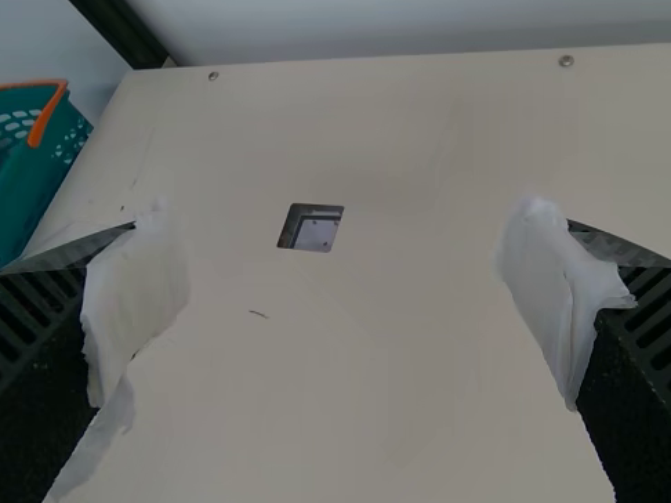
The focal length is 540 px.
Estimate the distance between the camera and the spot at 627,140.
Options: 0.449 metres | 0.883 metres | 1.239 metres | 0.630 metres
0.449 metres
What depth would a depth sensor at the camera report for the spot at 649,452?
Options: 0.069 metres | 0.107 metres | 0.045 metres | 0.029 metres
0.069 metres
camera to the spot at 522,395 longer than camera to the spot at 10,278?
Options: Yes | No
Yes
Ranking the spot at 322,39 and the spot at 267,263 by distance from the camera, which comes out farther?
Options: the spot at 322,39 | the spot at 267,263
the spot at 322,39
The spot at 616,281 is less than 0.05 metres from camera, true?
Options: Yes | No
No
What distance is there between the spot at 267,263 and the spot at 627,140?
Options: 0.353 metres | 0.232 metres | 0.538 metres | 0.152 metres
0.353 metres
